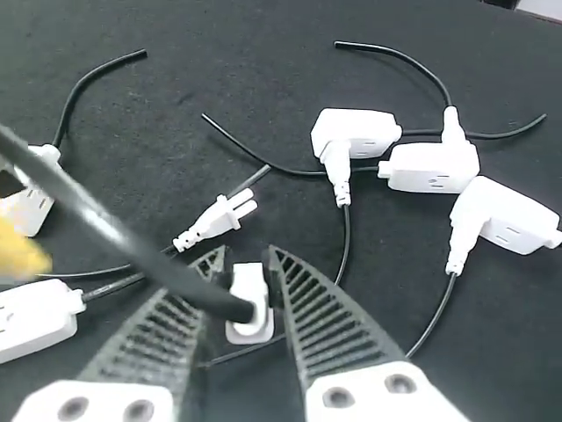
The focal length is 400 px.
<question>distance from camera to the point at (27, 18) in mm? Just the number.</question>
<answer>339</answer>
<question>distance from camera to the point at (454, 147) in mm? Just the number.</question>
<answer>240</answer>
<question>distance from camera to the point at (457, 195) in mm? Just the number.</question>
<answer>253</answer>
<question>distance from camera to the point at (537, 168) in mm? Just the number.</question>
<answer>266</answer>
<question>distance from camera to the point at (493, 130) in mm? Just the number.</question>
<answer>283</answer>
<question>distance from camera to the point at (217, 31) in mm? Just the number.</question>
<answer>334</answer>
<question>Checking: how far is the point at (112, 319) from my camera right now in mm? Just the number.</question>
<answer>208</answer>
